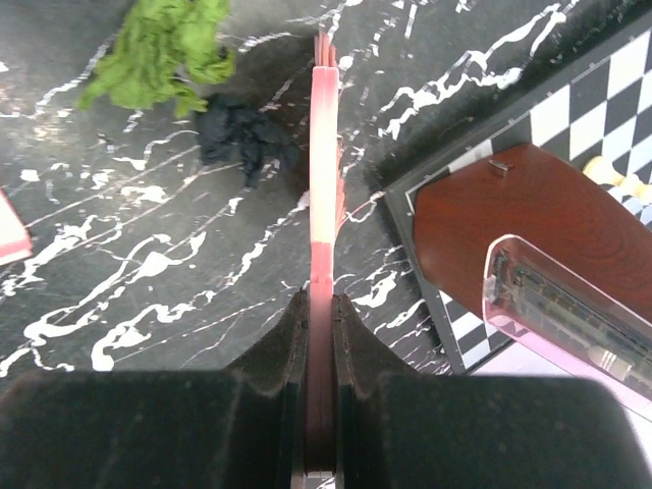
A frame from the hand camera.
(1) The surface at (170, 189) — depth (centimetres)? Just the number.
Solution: 22.4
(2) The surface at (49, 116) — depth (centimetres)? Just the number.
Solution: 18.2
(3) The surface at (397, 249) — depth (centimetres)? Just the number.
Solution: 33.2
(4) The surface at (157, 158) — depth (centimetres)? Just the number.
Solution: 21.2
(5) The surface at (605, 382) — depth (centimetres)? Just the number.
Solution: 21.3
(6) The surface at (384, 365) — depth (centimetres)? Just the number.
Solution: 8.2
